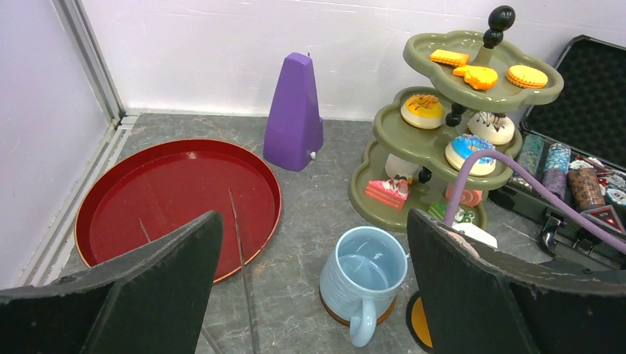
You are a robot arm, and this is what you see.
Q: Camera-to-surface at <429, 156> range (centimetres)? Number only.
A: 44.4
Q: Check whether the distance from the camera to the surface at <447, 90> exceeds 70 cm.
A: No.
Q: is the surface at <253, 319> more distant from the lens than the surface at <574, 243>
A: No.
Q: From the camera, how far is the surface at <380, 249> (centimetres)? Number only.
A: 43.6
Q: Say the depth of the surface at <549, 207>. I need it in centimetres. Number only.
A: 54.0
